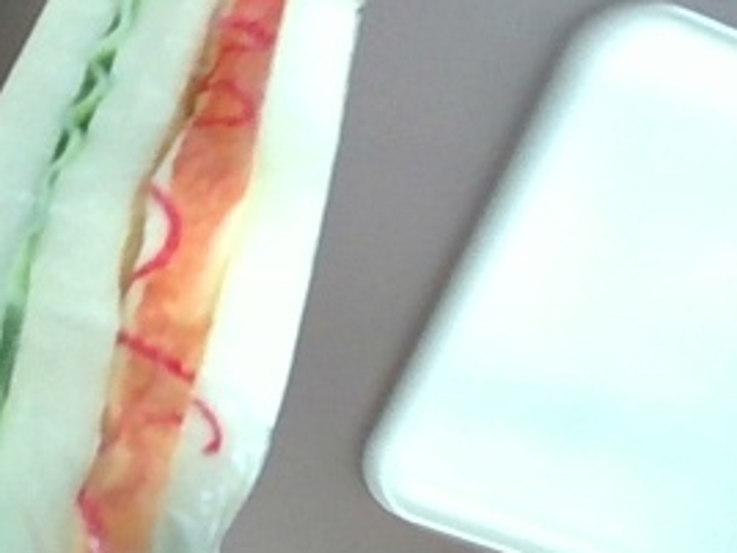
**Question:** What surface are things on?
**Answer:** They are on a plain grey surface.

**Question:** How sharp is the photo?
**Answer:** Soft and slightly blurry, with overexposed whites.

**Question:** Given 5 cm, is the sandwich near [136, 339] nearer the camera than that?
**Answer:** No.

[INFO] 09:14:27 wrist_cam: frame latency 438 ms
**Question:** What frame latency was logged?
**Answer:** The logged frame latency was 438 ms.

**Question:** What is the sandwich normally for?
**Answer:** It is for eating.

